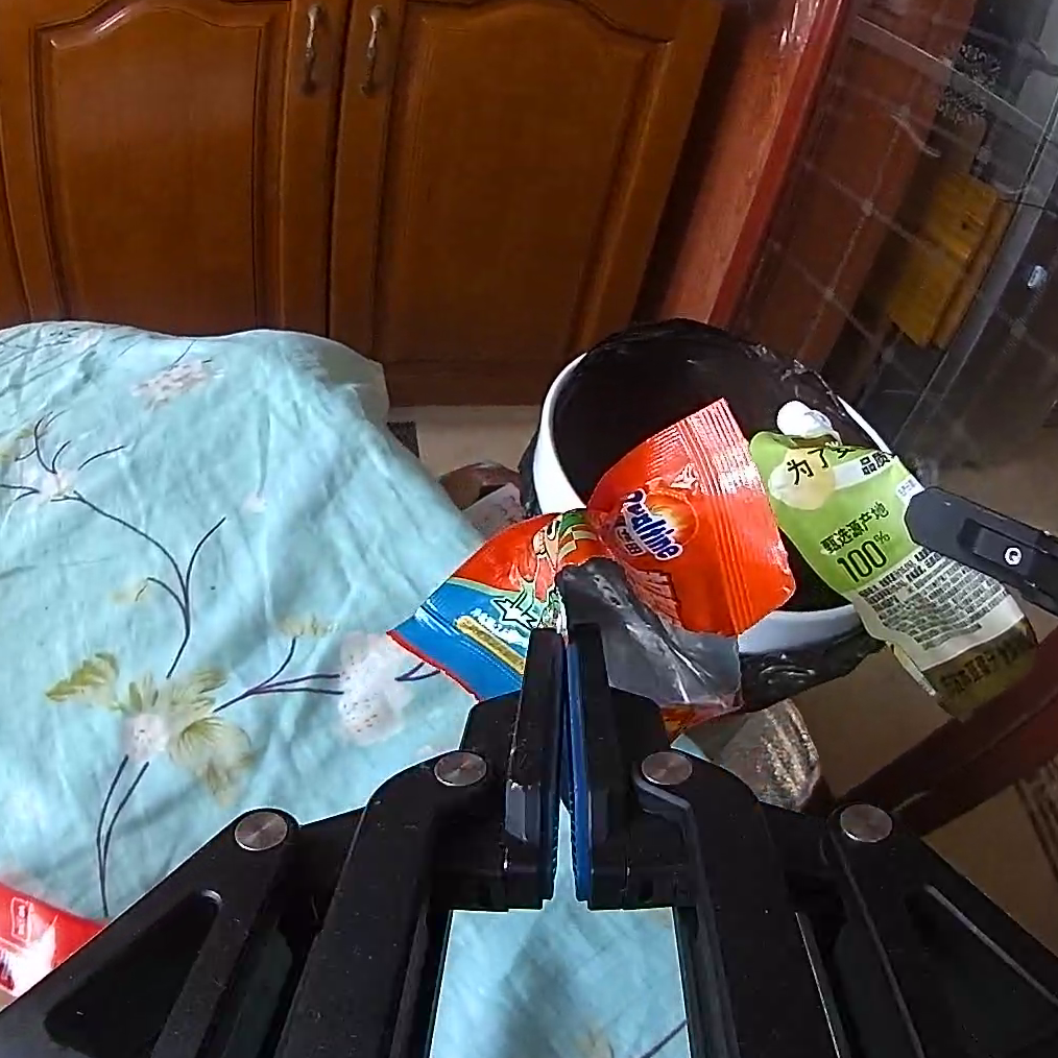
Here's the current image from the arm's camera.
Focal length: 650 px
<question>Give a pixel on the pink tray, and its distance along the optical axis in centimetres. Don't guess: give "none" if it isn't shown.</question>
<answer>none</answer>
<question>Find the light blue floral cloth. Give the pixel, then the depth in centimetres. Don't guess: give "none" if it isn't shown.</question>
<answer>[64, 462], 25.2cm</answer>
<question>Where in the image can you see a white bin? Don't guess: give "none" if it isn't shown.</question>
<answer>[560, 411]</answer>
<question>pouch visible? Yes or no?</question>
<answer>Yes.</answer>
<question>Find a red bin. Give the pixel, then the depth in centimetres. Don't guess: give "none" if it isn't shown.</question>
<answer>none</answer>
